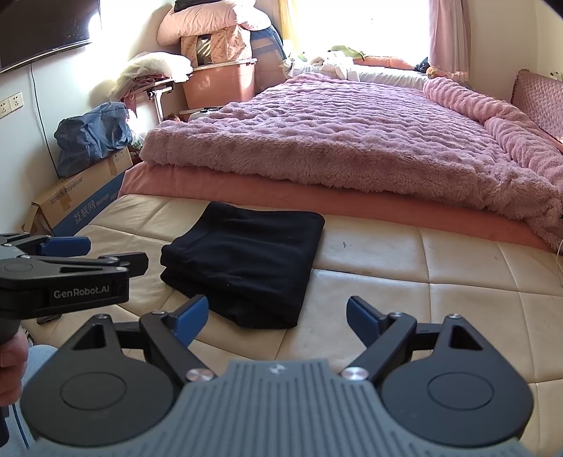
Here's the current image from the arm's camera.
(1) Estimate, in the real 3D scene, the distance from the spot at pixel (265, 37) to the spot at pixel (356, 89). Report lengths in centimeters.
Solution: 98.6cm.
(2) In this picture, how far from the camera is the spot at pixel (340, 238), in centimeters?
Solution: 48.2cm.
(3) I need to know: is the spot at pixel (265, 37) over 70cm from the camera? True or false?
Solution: True.
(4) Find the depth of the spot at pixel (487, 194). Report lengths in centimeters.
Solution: 46.2cm.
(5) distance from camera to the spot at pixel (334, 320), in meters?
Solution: 0.343m.
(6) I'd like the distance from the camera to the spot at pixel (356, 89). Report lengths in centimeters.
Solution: 155.4cm.
